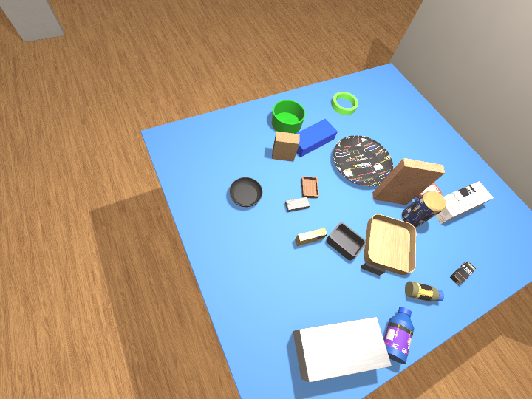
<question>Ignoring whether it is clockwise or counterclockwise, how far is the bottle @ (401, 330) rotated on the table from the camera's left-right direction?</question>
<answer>approximately 62 deg</answer>
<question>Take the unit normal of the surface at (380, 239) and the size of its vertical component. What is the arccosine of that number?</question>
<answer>approximately 0 deg</answer>
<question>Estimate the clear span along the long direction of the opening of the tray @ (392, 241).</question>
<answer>approximately 15.0 cm</answer>
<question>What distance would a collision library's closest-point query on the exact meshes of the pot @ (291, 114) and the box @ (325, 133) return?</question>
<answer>approximately 2.2 cm</answer>
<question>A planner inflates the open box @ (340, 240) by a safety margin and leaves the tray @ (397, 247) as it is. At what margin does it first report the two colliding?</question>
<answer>approximately 1.1 cm</answer>
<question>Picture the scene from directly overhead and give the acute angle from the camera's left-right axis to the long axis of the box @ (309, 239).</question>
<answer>approximately 16 deg</answer>
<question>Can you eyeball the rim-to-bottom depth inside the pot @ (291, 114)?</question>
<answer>approximately 5.4 cm</answer>
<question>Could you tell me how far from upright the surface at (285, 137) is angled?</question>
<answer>approximately 89 deg</answer>
